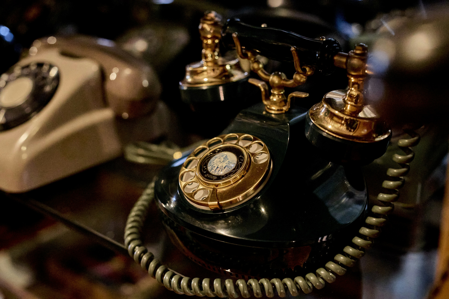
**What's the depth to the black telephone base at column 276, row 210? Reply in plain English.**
The black telephone base at column 276, row 210 is at a depth of 39.6 centimeters.

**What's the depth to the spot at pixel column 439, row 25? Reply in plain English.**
The spot at pixel column 439, row 25 is at a depth of 28.8 centimeters.

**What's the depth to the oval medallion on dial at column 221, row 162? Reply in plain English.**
The oval medallion on dial at column 221, row 162 is at a depth of 43.6 centimeters.

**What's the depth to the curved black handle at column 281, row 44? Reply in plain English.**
The curved black handle at column 281, row 44 is at a depth of 41.9 centimeters.

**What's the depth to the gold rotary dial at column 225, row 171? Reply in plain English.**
The gold rotary dial at column 225, row 171 is at a depth of 42.7 centimeters.

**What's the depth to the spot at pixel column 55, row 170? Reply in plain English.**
The spot at pixel column 55, row 170 is at a depth of 57.1 centimeters.

